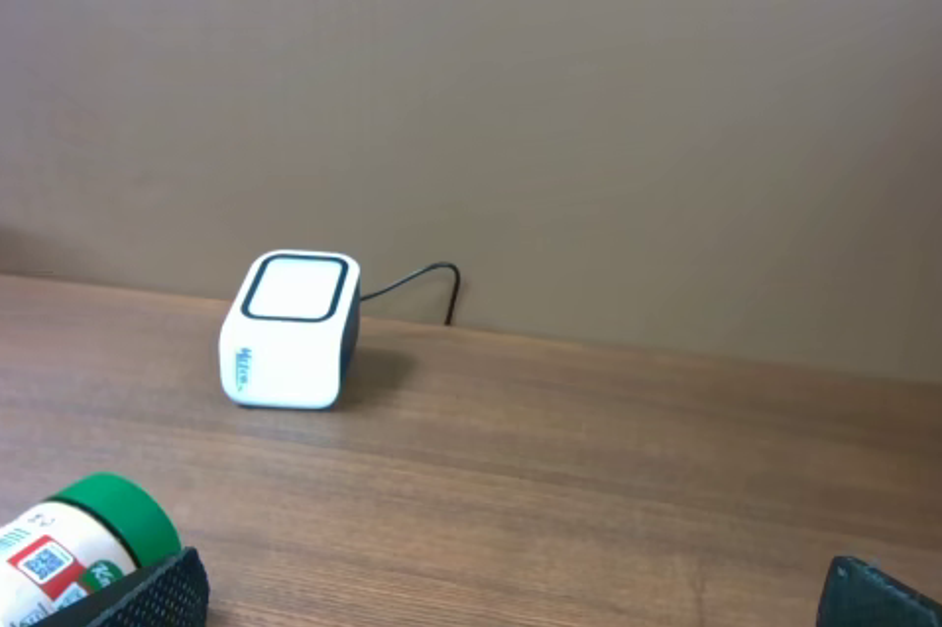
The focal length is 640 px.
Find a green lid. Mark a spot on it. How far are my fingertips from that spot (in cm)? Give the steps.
Where the fingertips would meet: at (511, 586), depth: about 9.5 cm
Green lid: at (107, 494), depth: about 28.6 cm
Ahead = object depth - fingertip depth = 28.6 - 9.5 = 19.1 cm
Right of the fingertips: about -18.3 cm
Down from the fingertips: about 3.0 cm
Total distance = sqrt(ahead^2 + right^2 + down^2) = sqrt(19.1^2 + (-18.3)^2 + 3.0^2) = 26.6 cm
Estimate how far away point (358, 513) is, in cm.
38.4
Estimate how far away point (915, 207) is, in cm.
54.3
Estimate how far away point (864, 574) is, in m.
0.084
